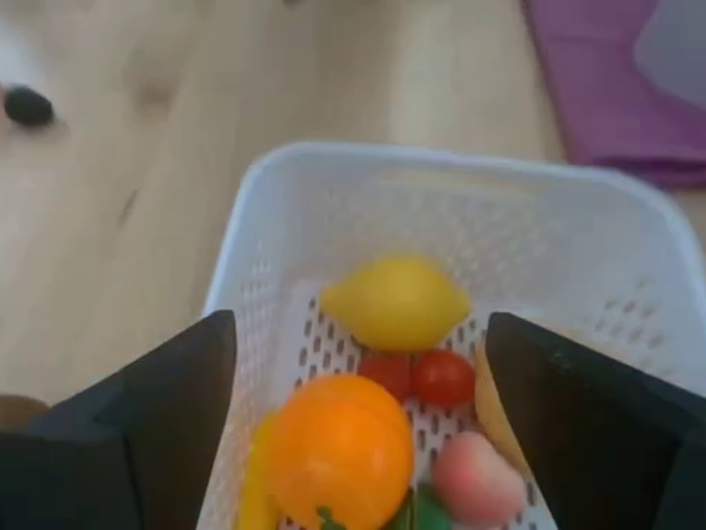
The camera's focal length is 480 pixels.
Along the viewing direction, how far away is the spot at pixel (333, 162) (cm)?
18.0 cm
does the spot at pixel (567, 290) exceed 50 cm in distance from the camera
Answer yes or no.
no
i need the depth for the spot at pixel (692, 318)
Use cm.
15.8 cm
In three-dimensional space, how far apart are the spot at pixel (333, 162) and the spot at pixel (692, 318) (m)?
0.128 m
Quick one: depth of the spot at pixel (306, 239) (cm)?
21.0 cm
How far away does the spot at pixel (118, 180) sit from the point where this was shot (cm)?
27.2 cm
